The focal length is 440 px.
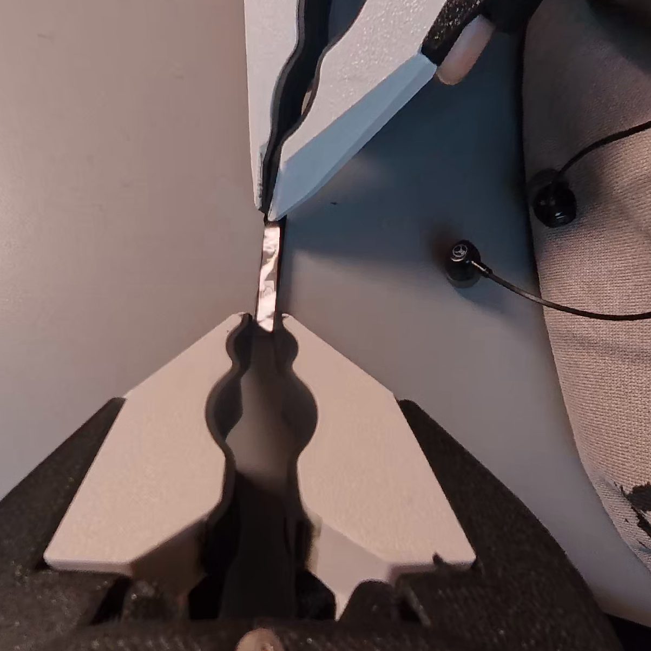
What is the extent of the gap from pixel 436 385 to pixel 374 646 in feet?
0.40

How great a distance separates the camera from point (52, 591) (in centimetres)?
5.3

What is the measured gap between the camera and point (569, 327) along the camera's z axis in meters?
0.16

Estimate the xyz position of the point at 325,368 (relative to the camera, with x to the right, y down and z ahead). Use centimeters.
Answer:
(-0.1, 1.1, 10.7)

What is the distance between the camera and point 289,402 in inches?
4.29

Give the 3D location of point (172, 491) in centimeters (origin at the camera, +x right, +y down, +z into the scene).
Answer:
(-2.6, 2.9, 6.9)

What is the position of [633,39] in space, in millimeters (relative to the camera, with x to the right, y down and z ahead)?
(94, -88, 160)

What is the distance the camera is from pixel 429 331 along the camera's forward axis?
0.558 ft

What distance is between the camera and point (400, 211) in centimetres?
18.0

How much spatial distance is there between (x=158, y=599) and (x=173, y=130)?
162mm

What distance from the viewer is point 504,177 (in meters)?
0.20

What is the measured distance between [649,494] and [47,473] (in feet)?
0.51

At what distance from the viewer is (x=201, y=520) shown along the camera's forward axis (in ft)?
0.21

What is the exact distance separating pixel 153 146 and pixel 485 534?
163 mm

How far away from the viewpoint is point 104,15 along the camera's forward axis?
17.0cm

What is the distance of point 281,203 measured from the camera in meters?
0.15
